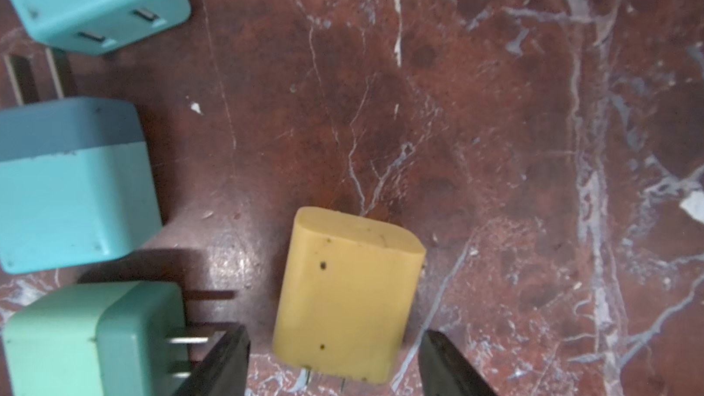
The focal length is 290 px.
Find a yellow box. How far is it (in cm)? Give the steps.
Position in the image: (354, 261)
Edges: (283, 281), (409, 310)
Size in pixels = sqrt((409 - 283)^2 + (310 - 281)^2) = 129 px
Real size: about 4.1 cm
Depth = focal length * real size / size in pixels = 290 * 4.1 / 129 = 9.2 cm
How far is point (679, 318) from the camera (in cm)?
12.0
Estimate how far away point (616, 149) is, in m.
0.110
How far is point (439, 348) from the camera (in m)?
0.087
